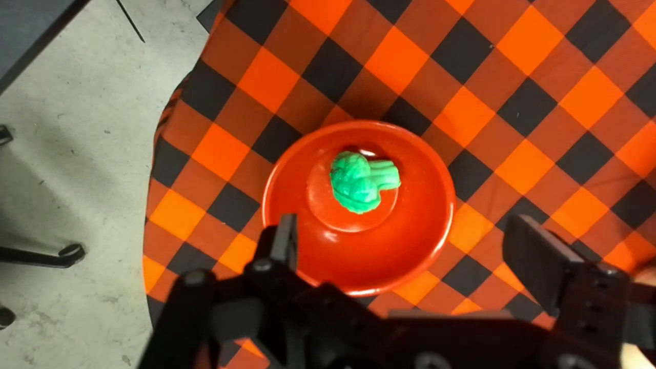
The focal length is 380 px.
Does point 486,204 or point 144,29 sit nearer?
point 486,204

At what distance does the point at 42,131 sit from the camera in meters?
1.103

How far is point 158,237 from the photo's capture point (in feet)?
1.280

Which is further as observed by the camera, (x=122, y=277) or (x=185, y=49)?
(x=122, y=277)

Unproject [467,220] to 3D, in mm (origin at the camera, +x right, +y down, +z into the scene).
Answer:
(139, 35, 381)

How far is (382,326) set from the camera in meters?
0.085

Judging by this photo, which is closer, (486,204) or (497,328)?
(497,328)

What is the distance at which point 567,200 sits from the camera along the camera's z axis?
0.373 m

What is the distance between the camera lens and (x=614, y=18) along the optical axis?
1.038 ft

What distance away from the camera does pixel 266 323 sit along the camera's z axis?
0.382 feet

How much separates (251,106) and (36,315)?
151.2 cm

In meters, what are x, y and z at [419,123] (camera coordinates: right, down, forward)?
(0.083, -0.058, 0.348)

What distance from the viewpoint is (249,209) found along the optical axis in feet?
1.242

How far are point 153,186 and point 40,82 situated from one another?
3.198 ft

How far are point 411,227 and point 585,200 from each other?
7.11 inches

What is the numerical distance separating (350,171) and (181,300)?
23.0cm

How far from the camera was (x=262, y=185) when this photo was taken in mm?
369

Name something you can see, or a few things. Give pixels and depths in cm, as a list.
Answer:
- red bowl [378, 255]: 36.4 cm
